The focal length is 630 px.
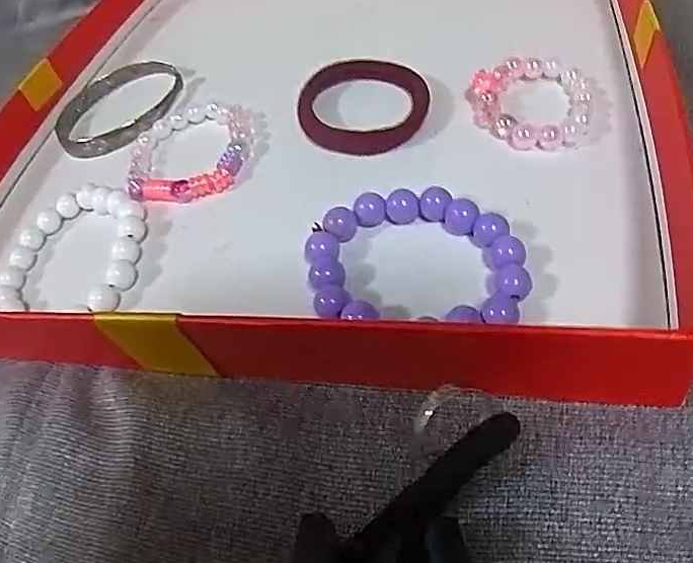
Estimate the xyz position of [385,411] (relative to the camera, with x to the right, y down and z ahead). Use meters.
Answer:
(0.009, 0.031, 0.145)

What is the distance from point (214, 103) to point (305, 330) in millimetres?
144

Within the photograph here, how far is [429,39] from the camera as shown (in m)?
0.246

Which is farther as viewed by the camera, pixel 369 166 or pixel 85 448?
pixel 369 166

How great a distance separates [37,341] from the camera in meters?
0.167

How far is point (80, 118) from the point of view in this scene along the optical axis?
0.902 ft

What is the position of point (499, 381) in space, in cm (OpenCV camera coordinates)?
(3.4, 2.2, 13.5)

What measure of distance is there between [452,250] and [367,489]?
6.9 cm

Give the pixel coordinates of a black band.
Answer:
(465, 450)

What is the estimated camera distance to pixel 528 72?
0.210 metres

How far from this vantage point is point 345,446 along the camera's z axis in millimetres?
141

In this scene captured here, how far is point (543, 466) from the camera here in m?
0.128

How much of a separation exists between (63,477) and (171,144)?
135 millimetres

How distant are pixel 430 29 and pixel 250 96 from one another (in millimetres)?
81

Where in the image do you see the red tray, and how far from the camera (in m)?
(364, 353), 0.136 m

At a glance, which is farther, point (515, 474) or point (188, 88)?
point (188, 88)

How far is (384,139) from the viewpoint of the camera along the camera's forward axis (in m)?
0.198

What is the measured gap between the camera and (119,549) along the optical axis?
5.32 inches

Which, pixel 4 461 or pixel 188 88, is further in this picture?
pixel 188 88
